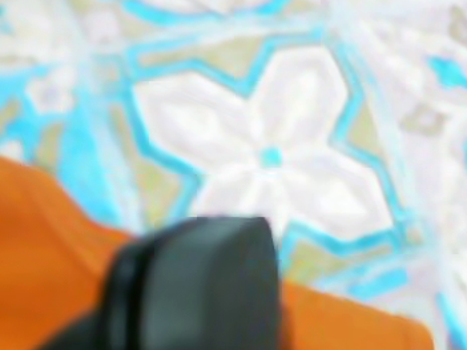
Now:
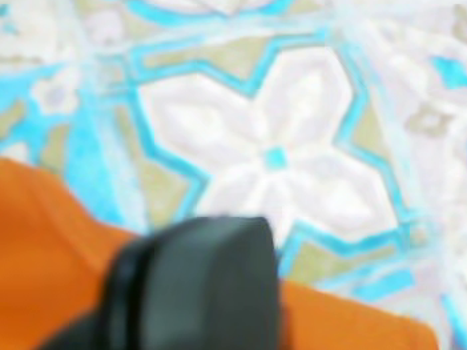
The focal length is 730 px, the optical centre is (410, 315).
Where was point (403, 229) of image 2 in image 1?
[398, 228]
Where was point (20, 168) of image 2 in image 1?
[14, 166]
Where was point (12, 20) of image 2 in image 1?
[7, 19]
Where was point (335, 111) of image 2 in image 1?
[331, 110]
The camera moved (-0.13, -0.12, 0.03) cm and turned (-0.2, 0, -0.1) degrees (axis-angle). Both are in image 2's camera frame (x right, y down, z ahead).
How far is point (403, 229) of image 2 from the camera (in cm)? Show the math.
Same point in image 1: (398, 228)
Lens distortion: small
With the camera's turn undone = (398, 228) rotated by (0.2, 0, 0.1) degrees = (398, 225)
Disparity in x = 398 - 403 = -5 px, too small to triangulate
Depth ~ 23.8 cm
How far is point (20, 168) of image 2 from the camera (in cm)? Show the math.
Same point in image 1: (14, 166)
Lens distortion: small
With the camera's turn undone = (14, 166) rotated by (0.2, 0, 0.1) degrees = (14, 163)
Disparity in x = 14 - 20 = -6 px, too small to triangulate
Depth ~ 19.0 cm
